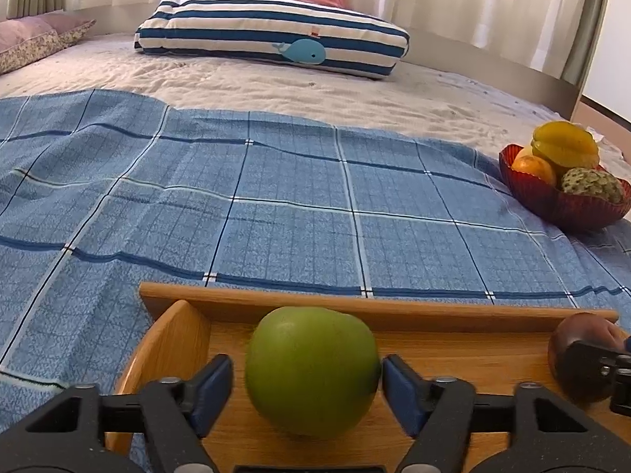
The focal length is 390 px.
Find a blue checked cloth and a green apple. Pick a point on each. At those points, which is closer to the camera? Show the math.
Blue checked cloth: at (259, 220), depth ≈ 31.4 cm
Green apple: at (311, 369), depth ≈ 13.0 cm
Comparison: 13.0 < 31.4
Closer: green apple
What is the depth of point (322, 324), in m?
0.139
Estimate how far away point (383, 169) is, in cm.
43.5
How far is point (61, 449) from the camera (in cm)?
5.8
